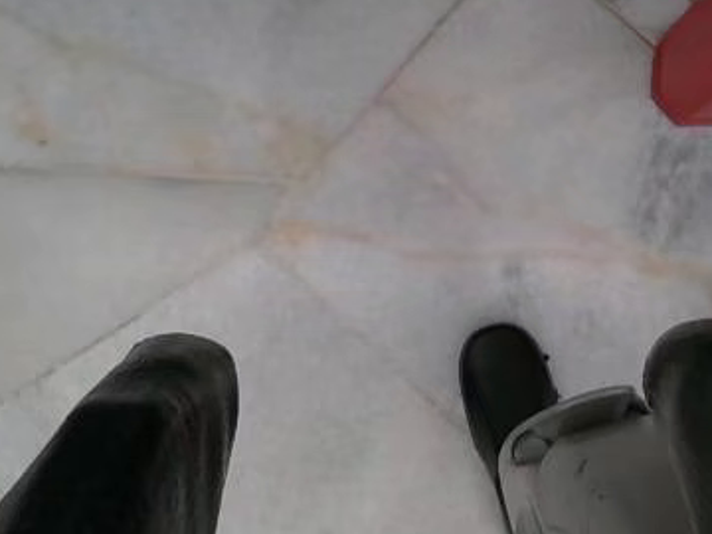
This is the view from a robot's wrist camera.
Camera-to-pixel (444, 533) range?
62.3 cm
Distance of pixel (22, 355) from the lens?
66.8 cm
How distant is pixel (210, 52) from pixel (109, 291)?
20.8 cm
